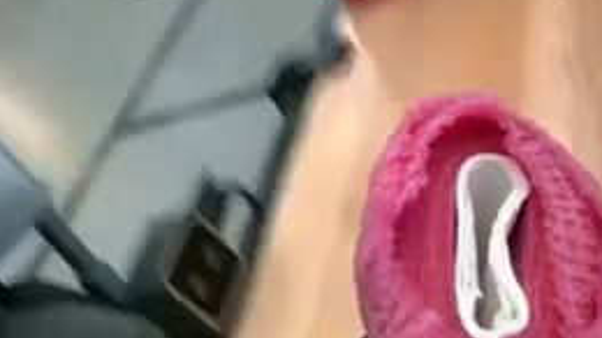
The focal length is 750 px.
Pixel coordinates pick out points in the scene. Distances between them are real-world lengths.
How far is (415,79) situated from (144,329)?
462mm

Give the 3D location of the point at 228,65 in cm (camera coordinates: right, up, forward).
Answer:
(-24.2, 35.2, 267.1)

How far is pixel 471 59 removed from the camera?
0.420m

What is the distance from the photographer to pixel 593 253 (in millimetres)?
74

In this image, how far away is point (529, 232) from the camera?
0.077 metres

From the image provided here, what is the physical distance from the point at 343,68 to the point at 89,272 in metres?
0.547

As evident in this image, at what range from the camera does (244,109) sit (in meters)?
2.385

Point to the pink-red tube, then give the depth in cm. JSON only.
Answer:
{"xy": [492, 302], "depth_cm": 7.5}

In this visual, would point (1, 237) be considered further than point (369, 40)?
Yes

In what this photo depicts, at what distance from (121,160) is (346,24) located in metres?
2.128

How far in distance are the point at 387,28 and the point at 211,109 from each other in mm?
2026

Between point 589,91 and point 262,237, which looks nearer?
point 589,91

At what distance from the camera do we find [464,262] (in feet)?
0.242

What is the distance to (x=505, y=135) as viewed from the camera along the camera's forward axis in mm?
82

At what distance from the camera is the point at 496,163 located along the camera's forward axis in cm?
8.1

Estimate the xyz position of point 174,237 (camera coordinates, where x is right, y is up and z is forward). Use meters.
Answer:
(-0.056, -0.032, 0.349)

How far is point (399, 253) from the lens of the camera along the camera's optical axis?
0.074 meters

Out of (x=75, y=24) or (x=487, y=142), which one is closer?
(x=487, y=142)
